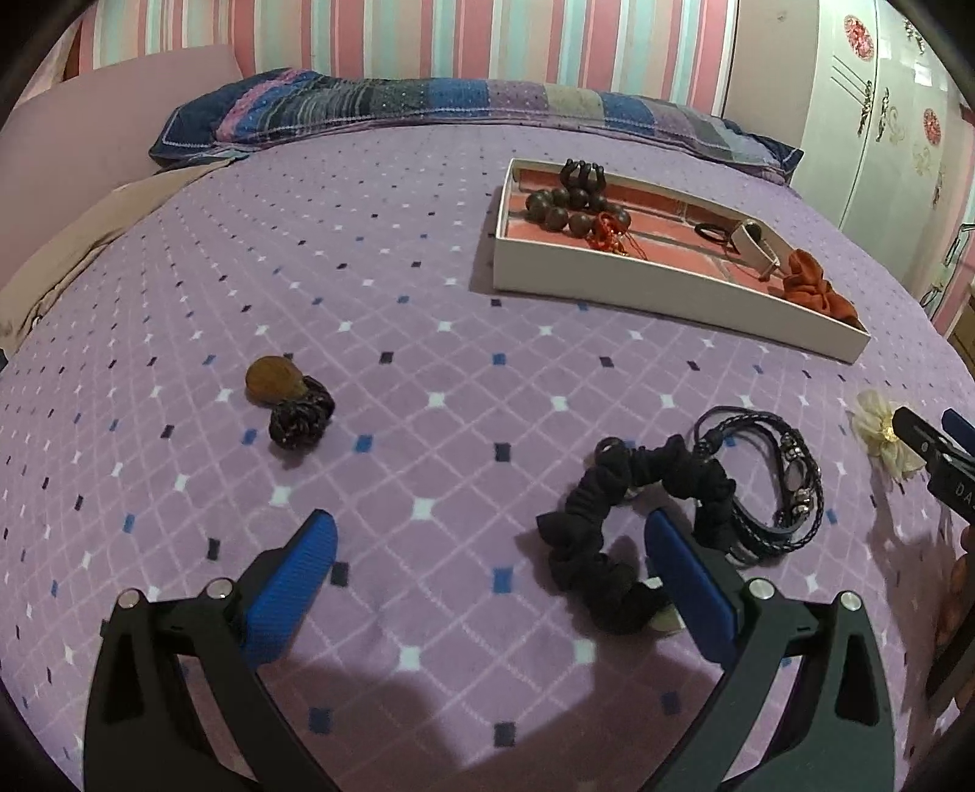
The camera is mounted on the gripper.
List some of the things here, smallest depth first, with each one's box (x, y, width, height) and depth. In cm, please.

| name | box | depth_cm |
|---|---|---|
| black scrunchie | [536, 435, 200, 200] | 9.5 |
| black braided leather bracelet | [693, 406, 131, 159] | 11.1 |
| black scrunchie | [269, 376, 66, 75] | 12.1 |
| white shallow box | [493, 158, 378, 205] | 20.7 |

